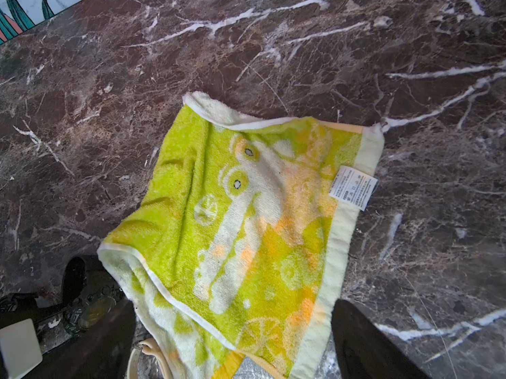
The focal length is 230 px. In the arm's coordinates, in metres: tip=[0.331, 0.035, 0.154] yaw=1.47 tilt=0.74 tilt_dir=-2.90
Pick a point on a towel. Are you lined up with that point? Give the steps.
Towel: pixel (244, 217)
Spot straight below the gripper: (273, 269)
Gap right in the picture ≈ -0.027 m
Gap up in the picture ≈ 0.047 m
Picture right, in the arm's axes = (cos(yaw), sin(yaw)) = (cos(1.47), sin(1.47)) = (0.101, 0.995)
Picture up, in the arm's axes = (-sin(yaw), cos(yaw)) = (-0.995, 0.101)
Move = gap right · picture right + gap up · picture up = -0.027 · (0.101, 0.995) + 0.047 · (-0.995, 0.101) = (-0.049, -0.022) m
Target = tip + move = (0.331, 0.035) + (-0.049, -0.022) = (0.282, 0.013) m
Distance to move = √((-0.049)² + (-0.022)²) = 0.054 m
Lined up (within 0.02 m)? 0.054 ≥ 0.02, so no
